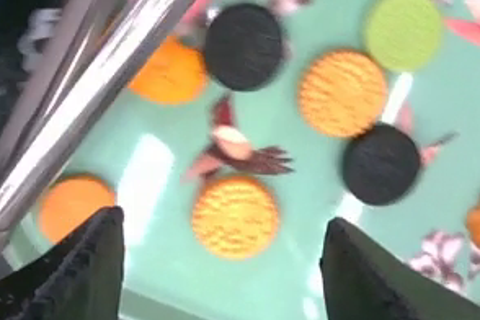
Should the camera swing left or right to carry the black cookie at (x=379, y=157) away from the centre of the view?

left

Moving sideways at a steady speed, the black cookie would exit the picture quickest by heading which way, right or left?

right

